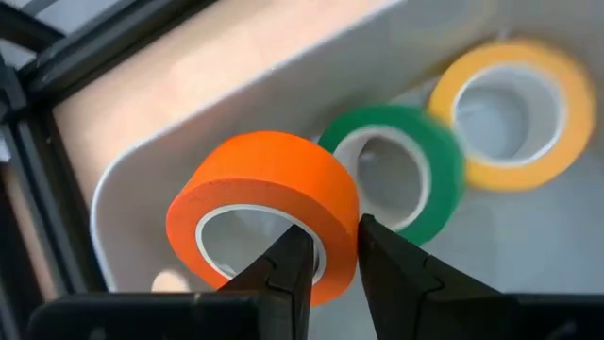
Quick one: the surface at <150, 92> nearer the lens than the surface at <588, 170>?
no
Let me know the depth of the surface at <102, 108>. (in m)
Roughly 0.195 m from the viewpoint.
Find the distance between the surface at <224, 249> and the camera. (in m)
The depth is 0.105 m.
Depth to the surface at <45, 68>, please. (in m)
Maybe 0.186 m.
